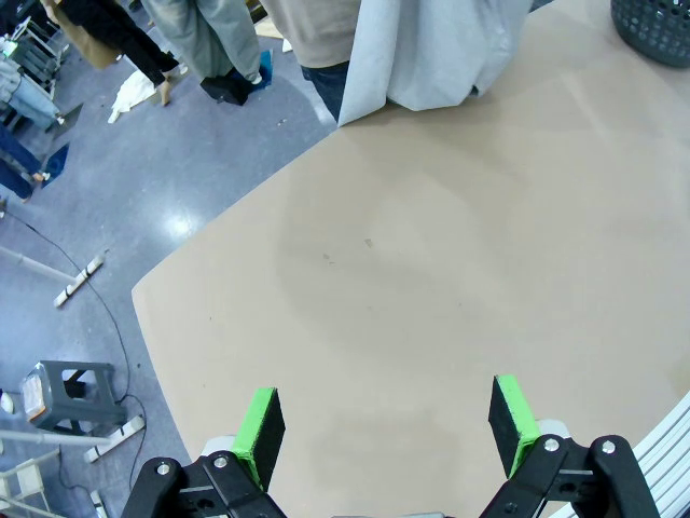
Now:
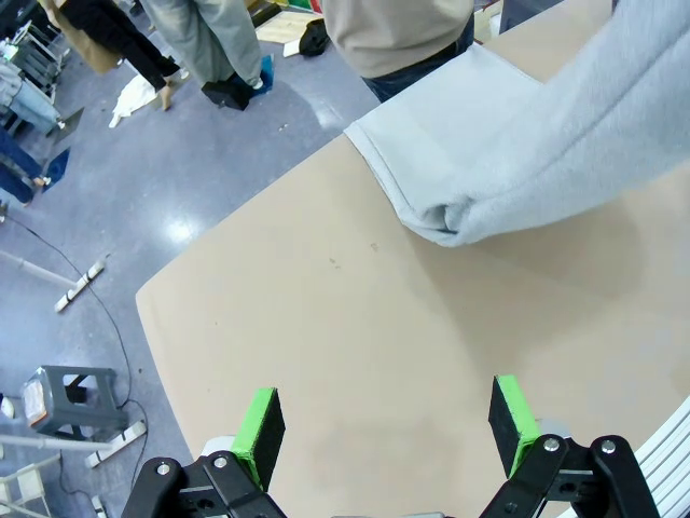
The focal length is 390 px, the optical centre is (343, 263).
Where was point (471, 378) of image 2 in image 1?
[465, 375]
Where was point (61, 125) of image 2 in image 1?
[61, 121]
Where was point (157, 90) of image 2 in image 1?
[157, 85]
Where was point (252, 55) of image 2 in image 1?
[251, 50]
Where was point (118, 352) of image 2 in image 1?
[116, 347]
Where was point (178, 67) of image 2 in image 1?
[177, 62]
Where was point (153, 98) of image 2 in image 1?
[152, 93]
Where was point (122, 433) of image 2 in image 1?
[120, 427]
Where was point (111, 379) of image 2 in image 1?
[110, 374]
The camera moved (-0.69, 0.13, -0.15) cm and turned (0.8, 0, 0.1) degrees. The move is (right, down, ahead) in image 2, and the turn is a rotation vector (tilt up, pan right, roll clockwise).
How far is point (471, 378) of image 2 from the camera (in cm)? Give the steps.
Match in image 1: (465, 375)
Lens distortion: too large to triangulate
Estimated depth ~ 41.1 cm
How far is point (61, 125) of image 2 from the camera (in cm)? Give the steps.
Match in image 1: (61, 121)
Lens distortion: too large to triangulate
Estimated depth ~ 264.6 cm
